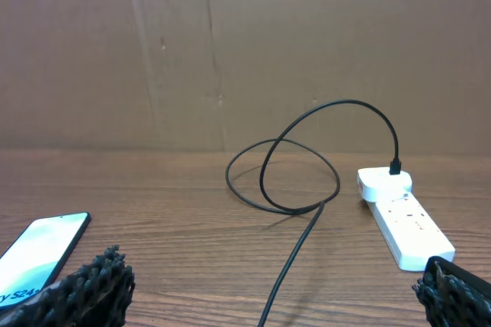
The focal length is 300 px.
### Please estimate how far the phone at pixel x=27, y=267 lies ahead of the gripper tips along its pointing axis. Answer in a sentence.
Along the gripper's pointing direction, the phone at pixel x=27, y=267 lies ahead of the fingertips by 181 mm.

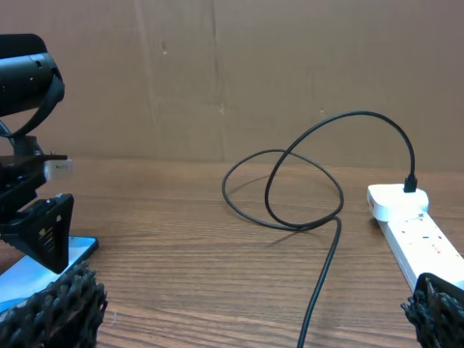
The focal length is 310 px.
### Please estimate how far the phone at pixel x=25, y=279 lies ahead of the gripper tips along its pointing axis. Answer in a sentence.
Along the gripper's pointing direction, the phone at pixel x=25, y=279 lies ahead of the fingertips by 191 mm.

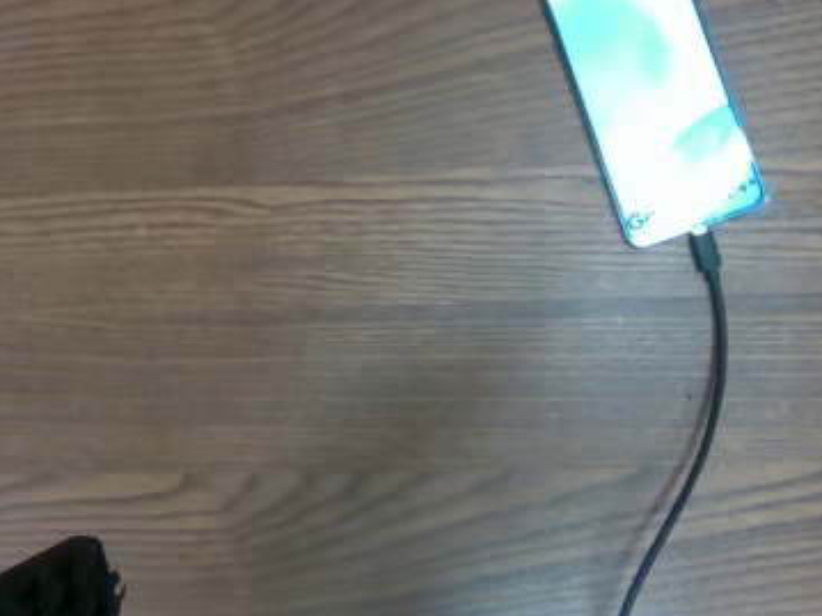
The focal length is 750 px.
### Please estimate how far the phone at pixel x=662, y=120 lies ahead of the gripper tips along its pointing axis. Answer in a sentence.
Along the gripper's pointing direction, the phone at pixel x=662, y=120 lies ahead of the fingertips by 328 mm.

